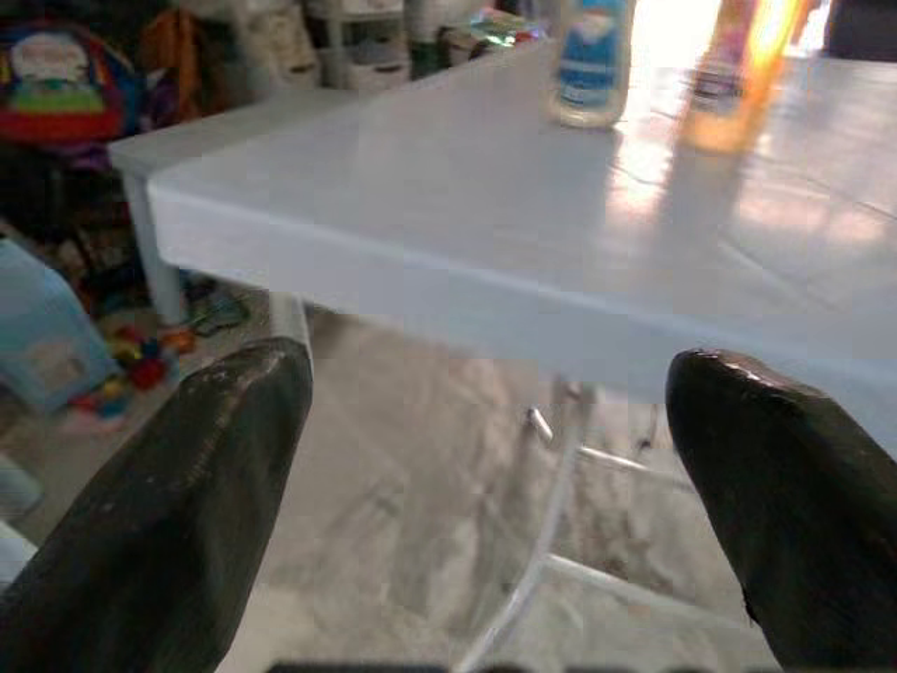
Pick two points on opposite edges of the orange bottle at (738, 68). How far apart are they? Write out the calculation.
Real size: about 4.6 cm
Opposite edges: (703, 56), (774, 82)
Size in the image = sqrt((774 - 703)^2 + (82 - 56)^2) = 76 px
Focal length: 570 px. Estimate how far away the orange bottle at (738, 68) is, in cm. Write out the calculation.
Depth = focal length * real size / size in the image = 570 * 4.6 / 76 = 34.5 cm
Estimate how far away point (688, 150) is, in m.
0.383
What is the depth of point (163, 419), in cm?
6.7
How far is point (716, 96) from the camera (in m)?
0.359
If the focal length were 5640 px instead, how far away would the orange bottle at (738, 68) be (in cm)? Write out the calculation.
Depth = focal length * real size / size in the image = 5640 * 4.6 / 76 = 341.4 cm
